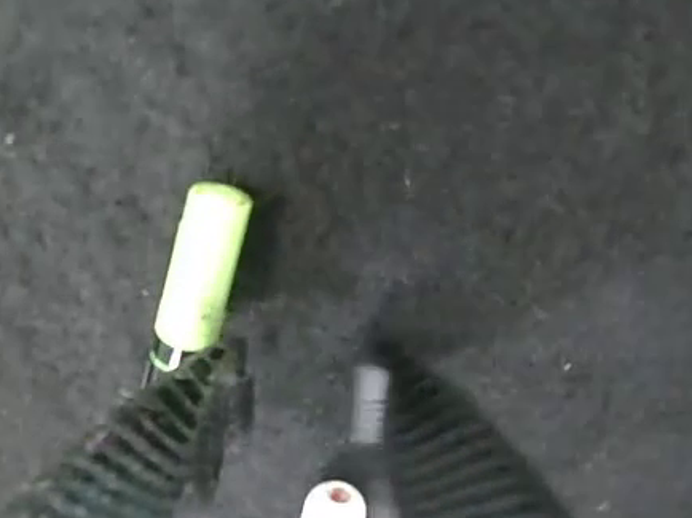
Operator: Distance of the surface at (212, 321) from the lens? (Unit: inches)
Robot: It's 4.7 inches away.
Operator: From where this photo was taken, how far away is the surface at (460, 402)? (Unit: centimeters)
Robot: I'd say 11.1 centimeters.
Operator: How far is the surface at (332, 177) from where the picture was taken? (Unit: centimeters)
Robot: Depth: 11.5 centimeters.
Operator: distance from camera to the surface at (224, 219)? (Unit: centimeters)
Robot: Around 11.0 centimeters.
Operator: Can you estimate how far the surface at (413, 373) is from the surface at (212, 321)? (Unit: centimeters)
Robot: That's roughly 3.4 centimeters.
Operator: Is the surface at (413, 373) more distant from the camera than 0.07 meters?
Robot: yes
